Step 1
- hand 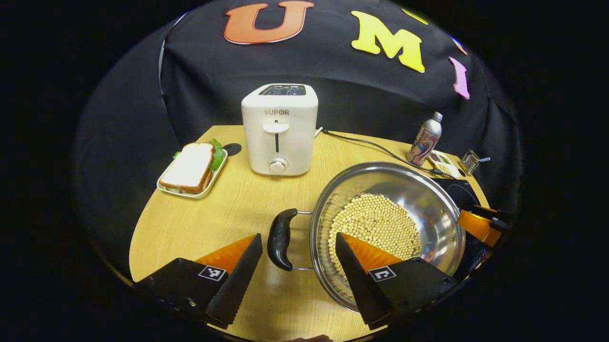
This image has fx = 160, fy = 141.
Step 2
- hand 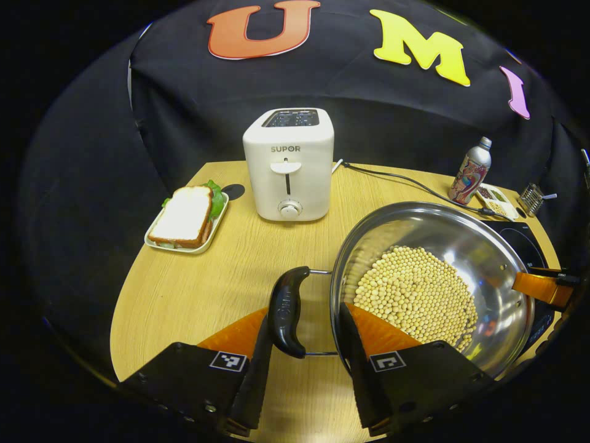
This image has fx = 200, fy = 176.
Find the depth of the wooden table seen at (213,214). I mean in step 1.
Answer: 194 mm.
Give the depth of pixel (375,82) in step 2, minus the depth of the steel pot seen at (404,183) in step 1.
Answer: 112 mm.
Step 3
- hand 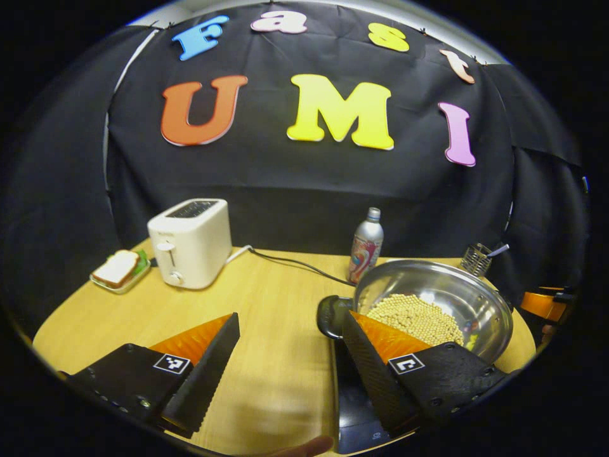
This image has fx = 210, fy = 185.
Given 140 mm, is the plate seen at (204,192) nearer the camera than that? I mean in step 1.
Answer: No.
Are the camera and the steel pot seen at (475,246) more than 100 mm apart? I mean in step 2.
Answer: Yes.
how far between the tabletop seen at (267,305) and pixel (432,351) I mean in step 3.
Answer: 315 mm.
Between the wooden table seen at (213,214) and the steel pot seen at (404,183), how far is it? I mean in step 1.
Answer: 316 mm.
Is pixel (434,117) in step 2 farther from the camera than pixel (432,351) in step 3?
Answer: Yes.
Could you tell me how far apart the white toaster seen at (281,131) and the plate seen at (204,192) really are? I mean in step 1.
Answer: 162 mm.
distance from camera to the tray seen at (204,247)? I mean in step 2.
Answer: 249 mm.
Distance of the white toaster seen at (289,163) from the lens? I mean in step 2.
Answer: 212 mm.
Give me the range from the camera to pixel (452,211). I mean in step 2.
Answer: 188 mm.
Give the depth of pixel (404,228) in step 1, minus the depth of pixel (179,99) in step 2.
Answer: -152 mm.
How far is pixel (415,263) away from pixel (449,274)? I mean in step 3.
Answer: 84 mm.
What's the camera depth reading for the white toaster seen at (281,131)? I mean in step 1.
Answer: 188 mm.
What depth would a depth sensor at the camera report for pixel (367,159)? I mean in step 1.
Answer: 341 mm.
